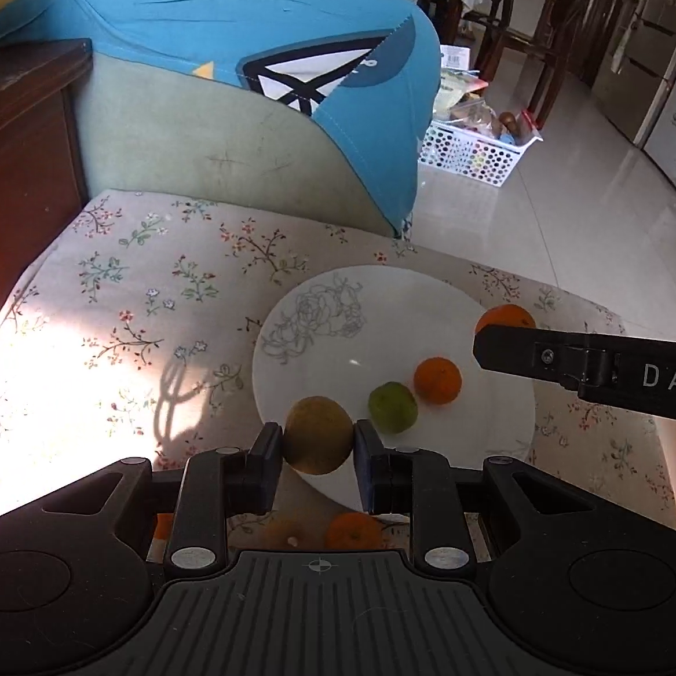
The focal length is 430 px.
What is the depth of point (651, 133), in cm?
197.4
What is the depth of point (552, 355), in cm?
13.9
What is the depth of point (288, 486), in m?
0.25
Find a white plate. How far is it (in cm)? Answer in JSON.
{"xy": [350, 331], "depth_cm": 32.2}
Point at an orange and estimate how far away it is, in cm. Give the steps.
Pixel: (437, 378)
Edges: (437, 357), (437, 405)
Size in pixels = 405 − 357 = 48 px
True size ≈ 3.2 cm
Depth = focal length × true size / size in pixels = 430 × 3.2 / 48 = 28.7 cm
